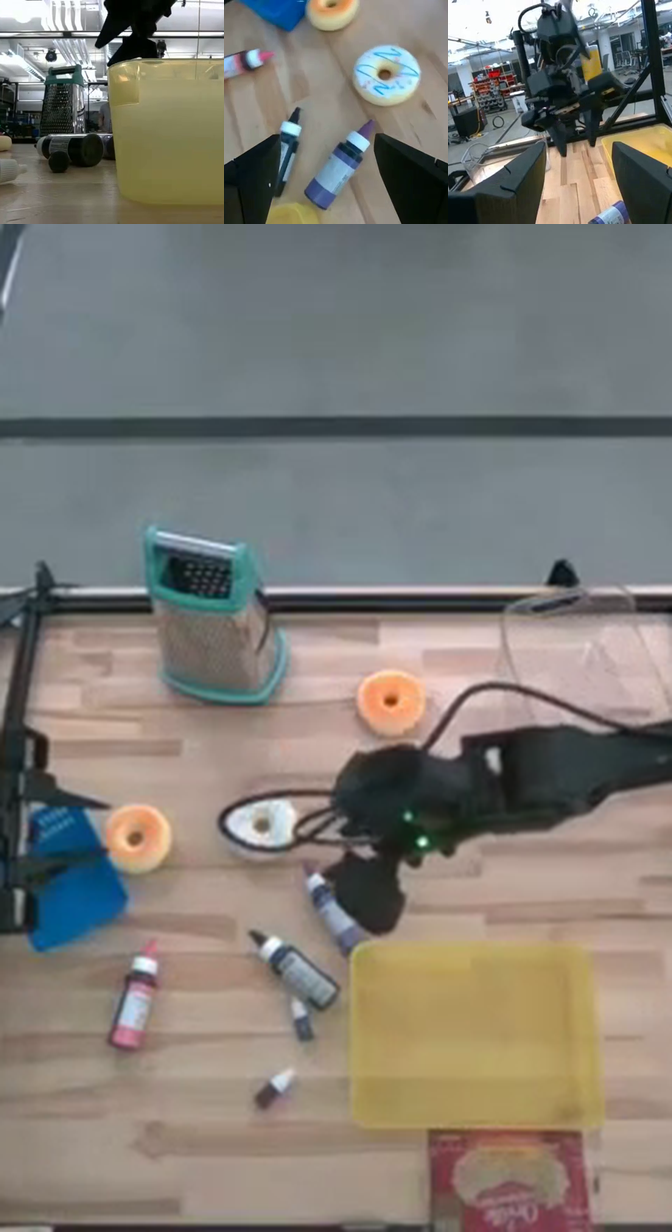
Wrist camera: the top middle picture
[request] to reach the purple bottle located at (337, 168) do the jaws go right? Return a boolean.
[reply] True
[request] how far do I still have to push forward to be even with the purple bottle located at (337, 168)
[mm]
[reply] 97
